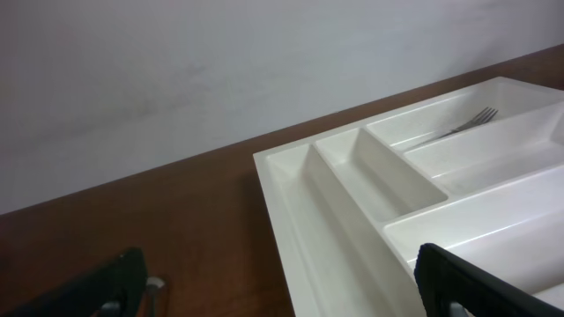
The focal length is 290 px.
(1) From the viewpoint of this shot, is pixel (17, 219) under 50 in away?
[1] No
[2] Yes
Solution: 2
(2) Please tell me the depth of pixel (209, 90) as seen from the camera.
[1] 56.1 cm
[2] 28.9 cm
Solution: 1
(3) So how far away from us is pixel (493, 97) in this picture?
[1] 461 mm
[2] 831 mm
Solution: 1
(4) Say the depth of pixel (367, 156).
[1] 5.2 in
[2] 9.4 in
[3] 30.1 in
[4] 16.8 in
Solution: 4
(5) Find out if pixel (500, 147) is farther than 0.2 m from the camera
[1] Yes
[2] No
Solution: 1
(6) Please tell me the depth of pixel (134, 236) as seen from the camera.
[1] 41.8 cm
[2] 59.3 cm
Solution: 1
